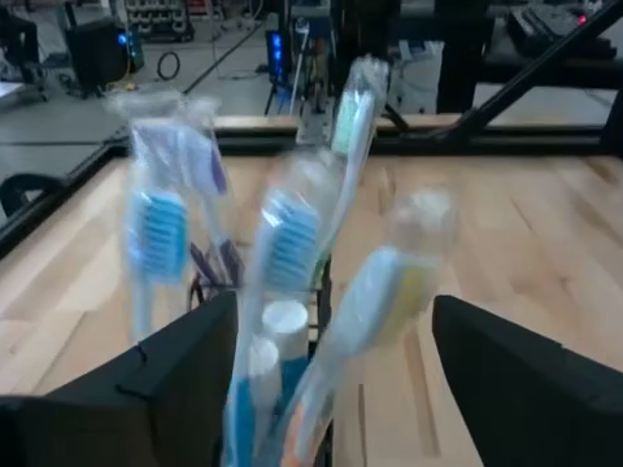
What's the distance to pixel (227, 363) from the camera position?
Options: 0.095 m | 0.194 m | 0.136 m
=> 0.095 m
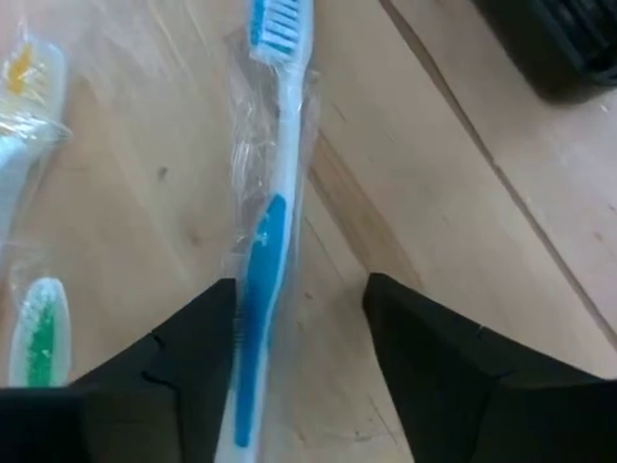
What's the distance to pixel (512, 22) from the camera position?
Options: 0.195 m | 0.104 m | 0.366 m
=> 0.104 m
